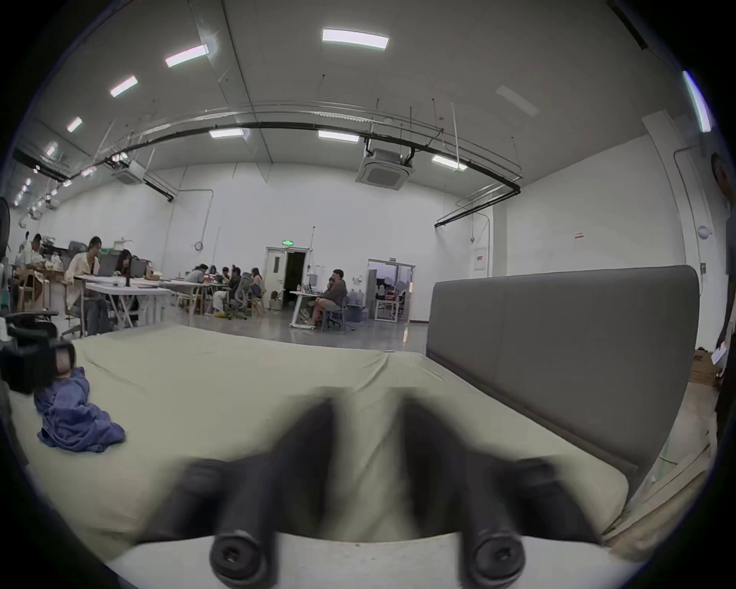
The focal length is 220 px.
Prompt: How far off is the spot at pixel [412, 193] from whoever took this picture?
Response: The spot at pixel [412, 193] sits about 25.0 feet away.

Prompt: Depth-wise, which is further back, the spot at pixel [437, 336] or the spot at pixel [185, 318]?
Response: Probably the spot at pixel [185, 318].

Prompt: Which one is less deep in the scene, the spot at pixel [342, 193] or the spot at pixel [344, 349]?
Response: Going with the spot at pixel [344, 349].

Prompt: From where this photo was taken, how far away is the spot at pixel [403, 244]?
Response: That's 24.9 feet.

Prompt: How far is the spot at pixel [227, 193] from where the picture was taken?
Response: Approximately 20.6 feet.

